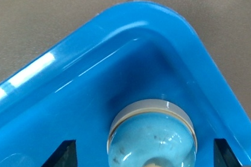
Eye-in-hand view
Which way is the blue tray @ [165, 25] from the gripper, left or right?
It's right for the blue tray @ [165, 25].
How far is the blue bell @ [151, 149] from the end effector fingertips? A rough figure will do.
Distance is 3 centimeters.
